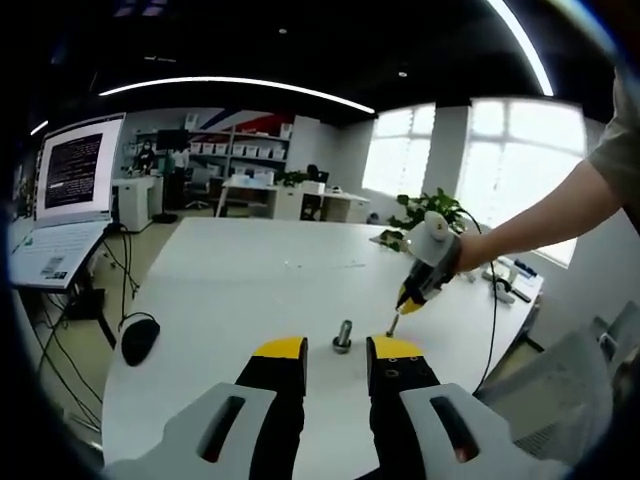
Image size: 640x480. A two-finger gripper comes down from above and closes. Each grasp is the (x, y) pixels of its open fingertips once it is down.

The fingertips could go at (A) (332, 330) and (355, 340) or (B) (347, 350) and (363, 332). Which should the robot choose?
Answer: A

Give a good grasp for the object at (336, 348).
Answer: [[329, 334], [357, 337]]

